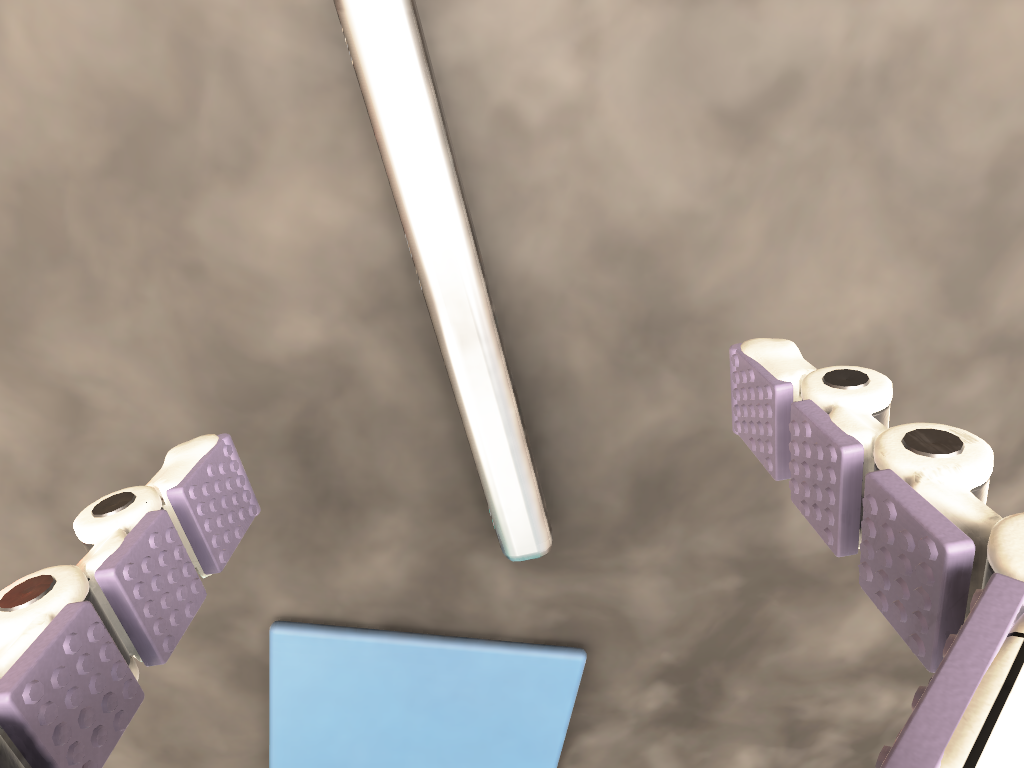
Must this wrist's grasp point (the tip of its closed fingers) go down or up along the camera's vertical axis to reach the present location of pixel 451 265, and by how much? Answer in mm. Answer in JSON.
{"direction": "up", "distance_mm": 42}

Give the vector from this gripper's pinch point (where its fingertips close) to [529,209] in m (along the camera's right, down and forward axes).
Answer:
(0.012, -0.060, 0.029)

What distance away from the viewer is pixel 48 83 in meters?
0.161

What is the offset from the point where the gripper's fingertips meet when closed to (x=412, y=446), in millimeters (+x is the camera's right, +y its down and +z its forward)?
(-26, 10, 58)

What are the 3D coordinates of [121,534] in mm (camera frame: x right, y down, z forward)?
(-70, 27, 113)

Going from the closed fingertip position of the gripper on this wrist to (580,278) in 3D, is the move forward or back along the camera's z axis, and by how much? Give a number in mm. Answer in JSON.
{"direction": "forward", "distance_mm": 37}

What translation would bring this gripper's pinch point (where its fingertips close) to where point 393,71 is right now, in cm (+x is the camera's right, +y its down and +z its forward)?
(-2.1, -8.4, -0.2)

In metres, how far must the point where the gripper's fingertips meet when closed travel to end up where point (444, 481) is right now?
0.070

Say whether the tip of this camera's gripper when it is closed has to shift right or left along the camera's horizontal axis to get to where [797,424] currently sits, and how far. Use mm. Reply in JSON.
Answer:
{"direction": "right", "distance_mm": 58}

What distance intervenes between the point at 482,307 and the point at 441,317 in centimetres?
1.2

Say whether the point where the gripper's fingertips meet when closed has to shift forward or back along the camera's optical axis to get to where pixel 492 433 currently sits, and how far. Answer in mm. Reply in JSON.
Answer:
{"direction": "forward", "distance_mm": 37}

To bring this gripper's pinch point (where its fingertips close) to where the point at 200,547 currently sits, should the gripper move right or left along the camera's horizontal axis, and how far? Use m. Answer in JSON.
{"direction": "left", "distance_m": 0.058}

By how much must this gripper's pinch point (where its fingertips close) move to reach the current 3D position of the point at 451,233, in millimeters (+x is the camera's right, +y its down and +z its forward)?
(-9, -50, 13)

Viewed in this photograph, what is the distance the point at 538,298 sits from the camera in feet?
0.618

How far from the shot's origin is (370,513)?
0.218 metres

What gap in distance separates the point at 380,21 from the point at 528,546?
0.497 feet

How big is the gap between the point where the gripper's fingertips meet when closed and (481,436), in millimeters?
38

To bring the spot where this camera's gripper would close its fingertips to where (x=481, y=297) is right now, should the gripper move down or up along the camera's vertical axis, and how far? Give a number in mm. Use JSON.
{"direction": "up", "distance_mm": 34}

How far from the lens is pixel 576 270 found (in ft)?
0.608
